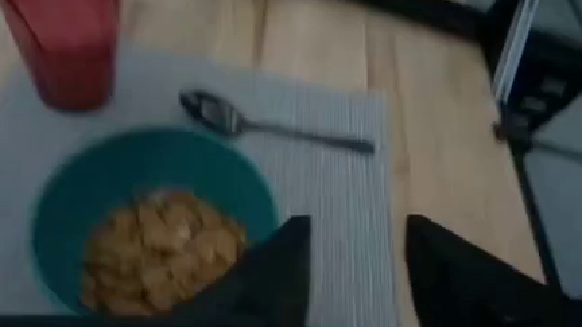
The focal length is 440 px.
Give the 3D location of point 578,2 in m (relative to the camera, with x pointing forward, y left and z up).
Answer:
(2.975, -2.086, 1.175)

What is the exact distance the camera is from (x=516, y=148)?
0.542 metres

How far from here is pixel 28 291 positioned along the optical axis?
0.308m

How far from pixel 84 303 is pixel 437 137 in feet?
1.299

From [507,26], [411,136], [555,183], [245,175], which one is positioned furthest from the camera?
[555,183]

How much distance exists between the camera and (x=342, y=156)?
45.1 cm

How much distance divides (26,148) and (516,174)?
0.512 m

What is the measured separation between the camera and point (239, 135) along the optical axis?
43.0cm

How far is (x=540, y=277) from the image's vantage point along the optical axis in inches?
17.12

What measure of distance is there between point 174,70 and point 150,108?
0.057 metres

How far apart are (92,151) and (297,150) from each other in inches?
7.70

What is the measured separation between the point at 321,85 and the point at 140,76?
19.2 cm

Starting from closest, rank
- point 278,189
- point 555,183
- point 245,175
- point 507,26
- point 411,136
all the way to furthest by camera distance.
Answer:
point 245,175 → point 278,189 → point 411,136 → point 507,26 → point 555,183

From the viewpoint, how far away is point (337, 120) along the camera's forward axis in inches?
18.81

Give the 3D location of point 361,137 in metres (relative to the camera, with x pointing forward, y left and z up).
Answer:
(0.474, -0.078, 0.028)

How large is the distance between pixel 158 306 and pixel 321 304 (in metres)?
0.133

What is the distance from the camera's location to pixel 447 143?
1.671ft

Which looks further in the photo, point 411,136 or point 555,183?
point 555,183

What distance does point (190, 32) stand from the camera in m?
0.490

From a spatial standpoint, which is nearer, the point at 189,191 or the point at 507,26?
the point at 189,191

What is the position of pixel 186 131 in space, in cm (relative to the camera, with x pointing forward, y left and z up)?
(33.2, 7.7, 2.4)

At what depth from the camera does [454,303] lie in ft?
0.248

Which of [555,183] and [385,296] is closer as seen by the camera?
[385,296]
